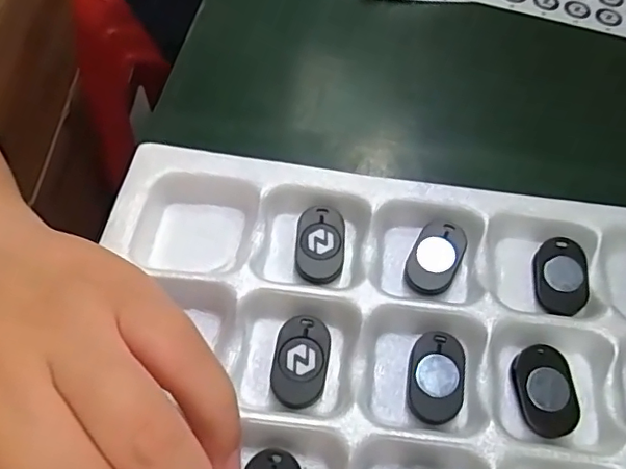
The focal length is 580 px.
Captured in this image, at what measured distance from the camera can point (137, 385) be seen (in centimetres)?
13.9

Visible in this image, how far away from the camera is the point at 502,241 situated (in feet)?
0.732

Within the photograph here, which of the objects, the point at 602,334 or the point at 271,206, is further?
the point at 271,206

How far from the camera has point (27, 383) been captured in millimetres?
132

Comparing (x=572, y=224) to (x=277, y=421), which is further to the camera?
(x=572, y=224)

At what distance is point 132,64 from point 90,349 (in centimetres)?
73.7

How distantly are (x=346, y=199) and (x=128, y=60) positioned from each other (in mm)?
678

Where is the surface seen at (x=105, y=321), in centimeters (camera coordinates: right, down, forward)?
(-5.3, 2.2, 15.1)

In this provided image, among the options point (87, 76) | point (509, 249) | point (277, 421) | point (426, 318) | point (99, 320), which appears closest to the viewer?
point (99, 320)

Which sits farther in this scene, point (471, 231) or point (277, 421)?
point (471, 231)

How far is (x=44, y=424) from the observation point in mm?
128

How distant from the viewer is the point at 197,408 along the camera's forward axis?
14.9cm

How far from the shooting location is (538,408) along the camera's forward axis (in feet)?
0.593

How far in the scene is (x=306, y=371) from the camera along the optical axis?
0.613ft

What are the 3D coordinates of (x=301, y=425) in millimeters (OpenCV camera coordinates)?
(-4, 58, 175)

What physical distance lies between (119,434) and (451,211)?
0.141 meters

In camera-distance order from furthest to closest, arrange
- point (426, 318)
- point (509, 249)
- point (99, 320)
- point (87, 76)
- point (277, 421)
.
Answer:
1. point (87, 76)
2. point (509, 249)
3. point (426, 318)
4. point (277, 421)
5. point (99, 320)

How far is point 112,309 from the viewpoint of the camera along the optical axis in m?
0.155

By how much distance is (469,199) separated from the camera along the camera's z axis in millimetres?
220

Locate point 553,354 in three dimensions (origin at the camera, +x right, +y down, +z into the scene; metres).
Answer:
(0.079, 0.039, 0.187)

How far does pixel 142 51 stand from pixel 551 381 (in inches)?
29.37

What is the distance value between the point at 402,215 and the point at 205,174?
0.254 feet
